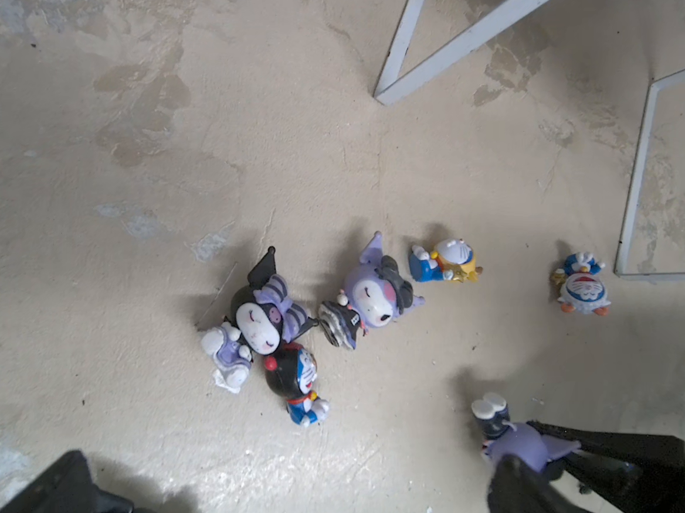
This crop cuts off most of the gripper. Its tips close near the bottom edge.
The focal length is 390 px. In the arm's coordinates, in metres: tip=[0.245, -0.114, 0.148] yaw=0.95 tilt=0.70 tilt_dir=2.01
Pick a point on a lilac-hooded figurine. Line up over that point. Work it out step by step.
Lilac-hooded figurine: pixel (521, 443)
Going straight down, the gripper lands at: (201, 384)
Gap right in the picture ≈ 0.193 m
Gap up in the picture ≈ -0.041 m
Picture right, in the arm's axes = (cos(yaw), sin(yaw)) = (cos(0.95), sin(0.95)) = (0.582, 0.813)
Picture up, in the arm's axes = (-sin(yaw), cos(yaw)) = (-0.813, 0.582)
Move = gap right * picture right + gap up * picture up = 0.193 * (0.582, 0.813) + (-0.041) * (-0.813, 0.582) = (0.146, 0.133) m
Target = tip + move = (0.245, -0.114) + (0.146, 0.133) = (0.391, 0.019) m
Distance to move = sqrt(0.146^2 + 0.133^2) = 0.197 m
Lined up to begin with (within 0.02 m)? 0.197 >= 0.02, so no
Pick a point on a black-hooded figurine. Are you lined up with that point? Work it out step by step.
Black-hooded figurine: pixel (261, 321)
Going straight down, the gripper lands at: (201, 384)
Gap right in the picture ≈ 0.023 m
Gap up in the picture ≈ 0.033 m
Picture right, in the arm's axes = (cos(yaw), sin(yaw)) = (cos(0.95), sin(0.95)) = (0.582, 0.813)
Picture up, in the arm's axes = (-sin(yaw), cos(yaw)) = (-0.813, 0.582)
Move = gap right * picture right + gap up * picture up = 0.023 * (0.582, 0.813) + 0.033 * (-0.813, 0.582) = (-0.013, 0.038) m
Target = tip + move = (0.245, -0.114) + (-0.013, 0.038) = (0.232, -0.076) m
Distance to move = sqrt((-0.013)^2 + 0.038^2) = 0.040 m
Lined up (within 0.02 m)? 0.040 >= 0.02, so no
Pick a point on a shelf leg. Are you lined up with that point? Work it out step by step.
Shelf leg: pixel (489, 17)
Going straight down, the gripper lands at: (201, 384)
Gap right in the picture ≈ 0.110 m
Gap up in the picture ≈ 0.165 m
Picture right, in the arm's axes = (cos(yaw), sin(yaw)) = (cos(0.95), sin(0.95)) = (0.582, 0.813)
Picture up, in the arm's axes = (-sin(yaw), cos(yaw)) = (-0.813, 0.582)
Move = gap right * picture right + gap up * picture up = 0.110 * (0.582, 0.813) + 0.165 * (-0.813, 0.582) = (-0.070, 0.185) m
Target = tip + move = (0.245, -0.114) + (-0.070, 0.185) = (0.175, 0.071) m
Distance to move = sqrt((-0.070)^2 + 0.185^2) = 0.198 m
Lined up (within 0.02 m)? 0.198 >= 0.02, so no
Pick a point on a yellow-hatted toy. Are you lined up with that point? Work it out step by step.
Yellow-hatted toy: pixel (448, 262)
Going straight down, the gripper lands at: (201, 384)
Gap right in the picture ≈ 0.155 m
Gap up in the picture ≈ 0.068 m
Picture right, in the arm's axes = (cos(yaw), sin(yaw)) = (cos(0.95), sin(0.95)) = (0.582, 0.813)
Picture up, in the arm's axes = (-sin(yaw), cos(yaw)) = (-0.813, 0.582)
Move = gap right * picture right + gap up * picture up = 0.155 * (0.582, 0.813) + 0.068 * (-0.813, 0.582) = (0.035, 0.166) m
Target = tip + move = (0.245, -0.114) + (0.035, 0.166) = (0.280, 0.052) m
Distance to move = sqrt(0.035^2 + 0.166^2) = 0.170 m
Lined up (within 0.02 m)? 0.170 >= 0.02, so no
